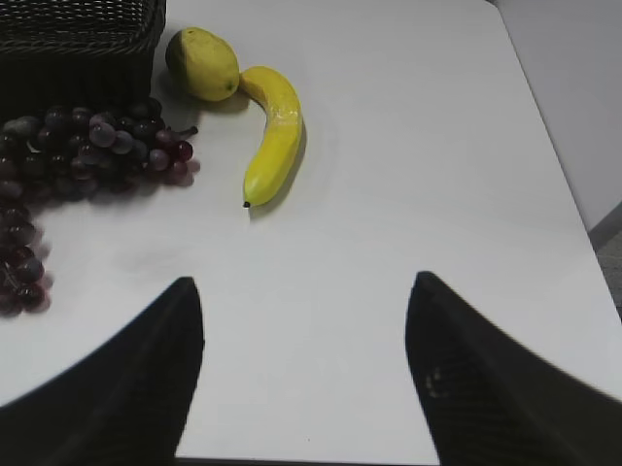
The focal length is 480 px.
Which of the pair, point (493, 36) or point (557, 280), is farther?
point (493, 36)

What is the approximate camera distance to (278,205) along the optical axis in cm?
42.5

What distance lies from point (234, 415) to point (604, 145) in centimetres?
39.5

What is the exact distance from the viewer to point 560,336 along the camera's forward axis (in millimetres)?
373

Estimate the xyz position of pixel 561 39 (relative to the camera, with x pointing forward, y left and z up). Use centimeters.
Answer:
(51.3, -26.5, 18.8)

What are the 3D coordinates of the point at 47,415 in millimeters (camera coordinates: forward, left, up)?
(67, 37, -28)

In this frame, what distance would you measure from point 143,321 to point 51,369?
285 millimetres

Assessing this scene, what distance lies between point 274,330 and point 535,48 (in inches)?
17.77

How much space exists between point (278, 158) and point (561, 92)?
31.5 centimetres

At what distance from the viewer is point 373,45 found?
0.577 meters

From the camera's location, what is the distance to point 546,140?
19.77 inches

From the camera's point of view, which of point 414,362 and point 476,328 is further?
point 414,362

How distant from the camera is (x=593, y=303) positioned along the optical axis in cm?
39.3

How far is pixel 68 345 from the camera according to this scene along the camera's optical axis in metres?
0.337

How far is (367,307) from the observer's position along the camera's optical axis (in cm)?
37.3

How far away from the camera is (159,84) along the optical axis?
0.502 m

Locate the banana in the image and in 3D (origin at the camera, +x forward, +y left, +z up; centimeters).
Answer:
[274,136], at (43.1, 3.5, 7.2)

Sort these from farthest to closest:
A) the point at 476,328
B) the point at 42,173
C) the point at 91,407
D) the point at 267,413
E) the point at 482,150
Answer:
the point at 482,150 > the point at 42,173 > the point at 267,413 > the point at 476,328 > the point at 91,407
